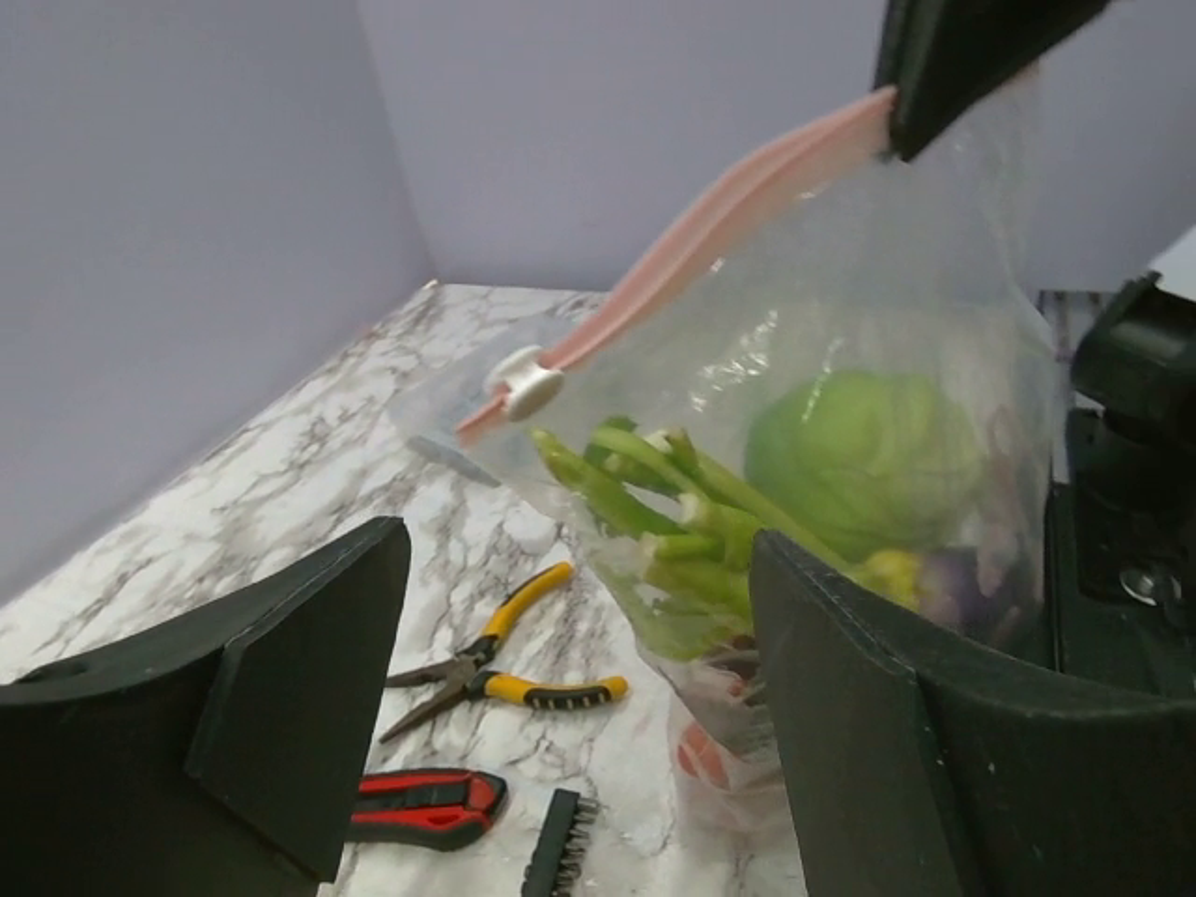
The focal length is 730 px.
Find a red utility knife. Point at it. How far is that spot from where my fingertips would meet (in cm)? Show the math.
Where the fingertips would meet: pixel (571, 550), depth ≈ 14.9 cm
Red utility knife: pixel (425, 808), depth ≈ 37.6 cm
Forward = object depth - fingertip depth = 37.6 - 14.9 = 22.7 cm
Right of the fingertips ≈ -8.6 cm
Down from the fingertips ≈ 16.3 cm
Straight-line distance = sqrt(forward^2 + right^2 + down^2) = sqrt(22.7^2 + (-8.6)^2 + 16.3^2) = 29.2 cm
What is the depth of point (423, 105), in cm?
87.5
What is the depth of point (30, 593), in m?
0.589
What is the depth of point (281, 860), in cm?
9.5
